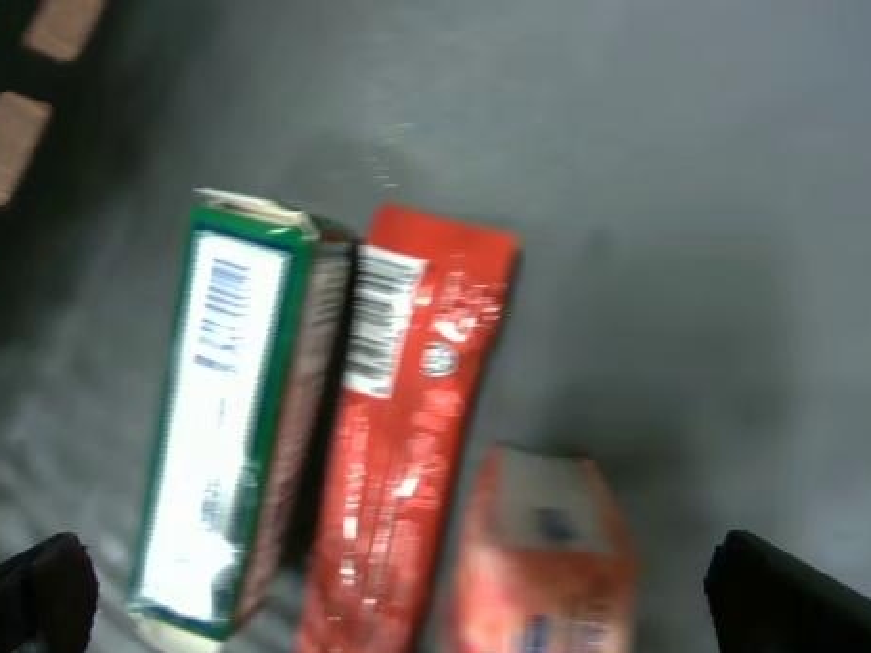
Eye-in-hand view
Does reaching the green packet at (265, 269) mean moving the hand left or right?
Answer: From what I can see, left.
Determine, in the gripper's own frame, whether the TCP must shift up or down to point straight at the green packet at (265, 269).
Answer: It's up.
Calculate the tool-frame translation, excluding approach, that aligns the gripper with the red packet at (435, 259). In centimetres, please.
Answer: Go 0.8 centimetres right and 2.9 centimetres up.
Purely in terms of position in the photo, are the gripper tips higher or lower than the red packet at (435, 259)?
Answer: In the photo, the gripper tips appear lower than the red packet at (435, 259).
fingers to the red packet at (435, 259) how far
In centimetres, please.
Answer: Looks like 6.9 centimetres.
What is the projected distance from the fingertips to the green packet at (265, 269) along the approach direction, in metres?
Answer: Roughly 0.044 metres.
